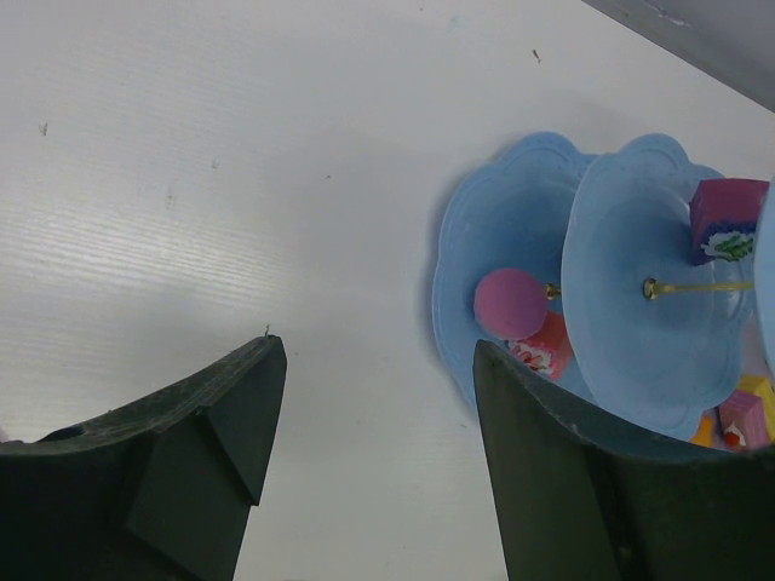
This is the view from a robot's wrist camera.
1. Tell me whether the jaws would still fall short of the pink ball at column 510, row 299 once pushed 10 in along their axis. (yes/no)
No
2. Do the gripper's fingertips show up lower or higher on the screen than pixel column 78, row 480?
Higher
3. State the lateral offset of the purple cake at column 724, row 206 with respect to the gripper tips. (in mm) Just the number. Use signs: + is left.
-212
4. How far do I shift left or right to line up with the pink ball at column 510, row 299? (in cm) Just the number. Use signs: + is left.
-9
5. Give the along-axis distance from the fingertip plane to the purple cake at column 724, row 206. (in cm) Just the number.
15
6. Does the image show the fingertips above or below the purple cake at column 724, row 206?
Below
